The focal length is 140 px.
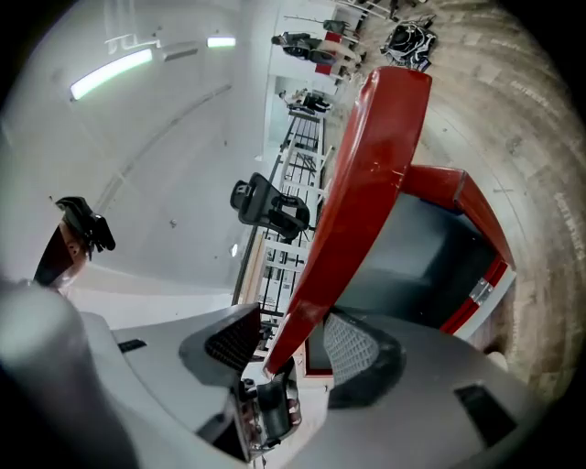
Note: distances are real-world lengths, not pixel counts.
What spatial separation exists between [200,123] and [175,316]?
6.145 metres

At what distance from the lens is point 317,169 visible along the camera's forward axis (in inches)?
109.74

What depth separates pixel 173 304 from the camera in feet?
11.368

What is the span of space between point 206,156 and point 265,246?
4231 mm

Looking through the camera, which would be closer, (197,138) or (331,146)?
(331,146)

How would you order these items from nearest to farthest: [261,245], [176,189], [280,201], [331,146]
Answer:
[261,245], [280,201], [331,146], [176,189]

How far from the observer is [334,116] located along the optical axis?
8.263ft

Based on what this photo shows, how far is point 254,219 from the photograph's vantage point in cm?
120.6

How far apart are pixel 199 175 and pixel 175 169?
938 mm

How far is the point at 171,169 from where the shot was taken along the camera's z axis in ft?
7.911

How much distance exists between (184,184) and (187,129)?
141.5 centimetres

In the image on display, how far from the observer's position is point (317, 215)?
87.75 inches

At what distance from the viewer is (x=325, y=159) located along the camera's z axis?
244.6cm

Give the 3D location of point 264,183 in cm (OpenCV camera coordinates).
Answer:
(-27.0, -51.9, 127.2)

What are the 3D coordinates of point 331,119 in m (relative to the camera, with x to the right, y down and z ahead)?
(0.976, -2.900, 2.731)

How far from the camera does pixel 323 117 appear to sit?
3.904m

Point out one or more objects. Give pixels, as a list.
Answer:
- small metal fitting [481,291]
- box [458,206]

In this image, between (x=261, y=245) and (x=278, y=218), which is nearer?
(x=261, y=245)
